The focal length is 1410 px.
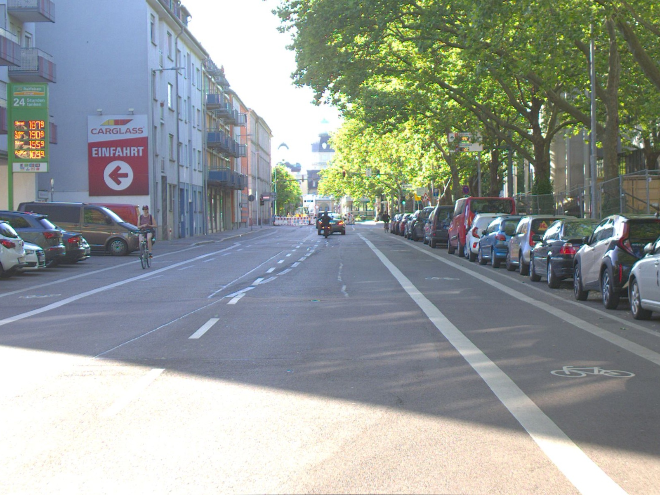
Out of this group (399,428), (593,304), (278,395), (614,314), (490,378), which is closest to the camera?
(399,428)

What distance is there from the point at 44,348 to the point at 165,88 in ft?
186

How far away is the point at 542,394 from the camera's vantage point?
11.9 meters

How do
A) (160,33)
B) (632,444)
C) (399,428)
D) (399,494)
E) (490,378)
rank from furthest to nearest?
(160,33)
(490,378)
(399,428)
(632,444)
(399,494)

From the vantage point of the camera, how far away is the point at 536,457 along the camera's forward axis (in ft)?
29.7

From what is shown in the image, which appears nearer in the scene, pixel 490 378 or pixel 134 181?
pixel 490 378

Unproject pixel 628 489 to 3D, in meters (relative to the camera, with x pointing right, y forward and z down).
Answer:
(1.72, 8.15, 1.39)

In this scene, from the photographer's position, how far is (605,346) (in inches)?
639

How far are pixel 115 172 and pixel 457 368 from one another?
2318 inches

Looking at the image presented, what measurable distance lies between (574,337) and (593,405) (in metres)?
6.04

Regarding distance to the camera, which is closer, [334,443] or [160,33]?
[334,443]

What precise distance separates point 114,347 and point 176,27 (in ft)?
209

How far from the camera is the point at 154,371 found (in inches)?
538

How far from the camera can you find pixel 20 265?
3427cm

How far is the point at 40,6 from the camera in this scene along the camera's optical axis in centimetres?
6291

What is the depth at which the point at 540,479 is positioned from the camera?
847 cm

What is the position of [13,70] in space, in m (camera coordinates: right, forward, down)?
(-13.67, 61.20, -7.59)

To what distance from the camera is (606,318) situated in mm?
20285

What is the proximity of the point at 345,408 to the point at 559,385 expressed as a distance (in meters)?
2.43

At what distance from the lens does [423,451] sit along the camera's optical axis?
30.3 feet

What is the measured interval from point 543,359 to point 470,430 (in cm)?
475

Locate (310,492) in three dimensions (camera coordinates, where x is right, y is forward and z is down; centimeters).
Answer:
(-11, 794, 137)

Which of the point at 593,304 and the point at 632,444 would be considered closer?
the point at 632,444
